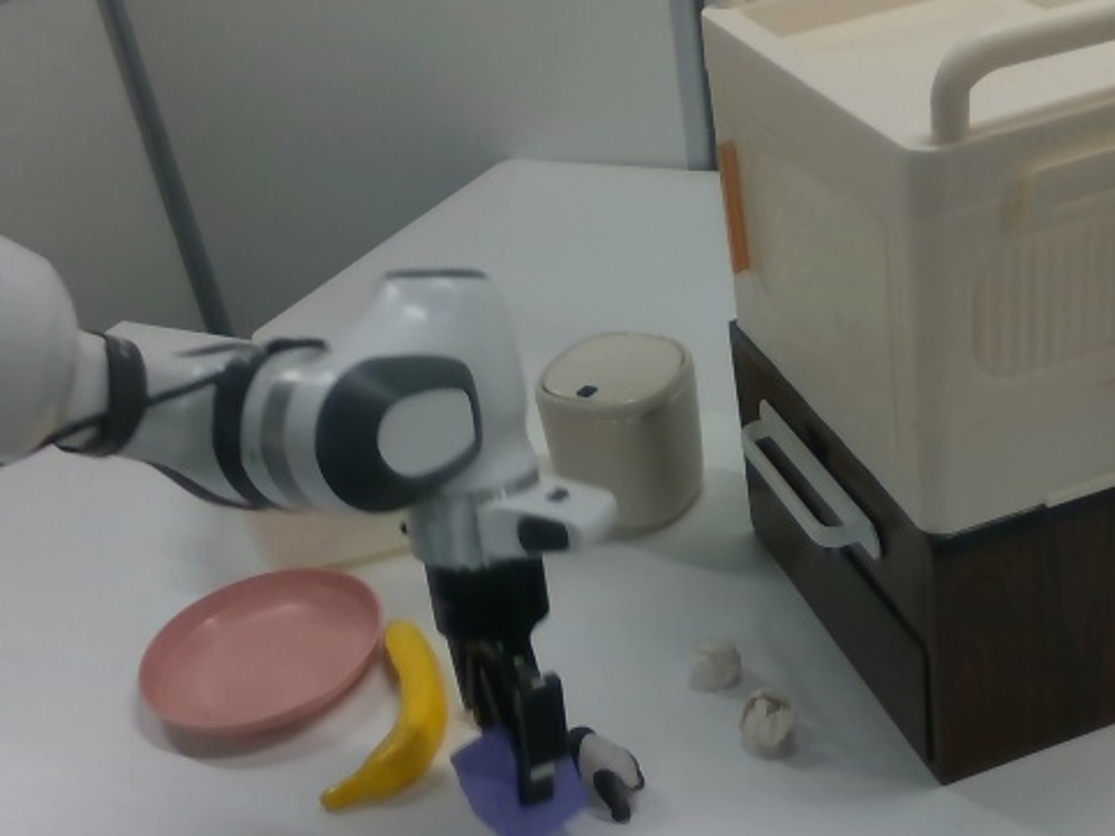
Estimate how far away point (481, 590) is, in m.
0.863
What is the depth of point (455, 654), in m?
0.961
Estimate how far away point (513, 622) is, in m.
0.874
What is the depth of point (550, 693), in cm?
86.1
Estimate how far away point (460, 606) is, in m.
0.868
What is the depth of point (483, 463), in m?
0.839
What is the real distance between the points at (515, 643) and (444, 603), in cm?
5.1
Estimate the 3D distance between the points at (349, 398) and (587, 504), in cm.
17.2
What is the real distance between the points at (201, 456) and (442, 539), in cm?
14.7
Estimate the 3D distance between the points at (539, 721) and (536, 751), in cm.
2.5
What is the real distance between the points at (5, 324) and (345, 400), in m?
0.198
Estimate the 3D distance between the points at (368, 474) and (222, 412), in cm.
10.0
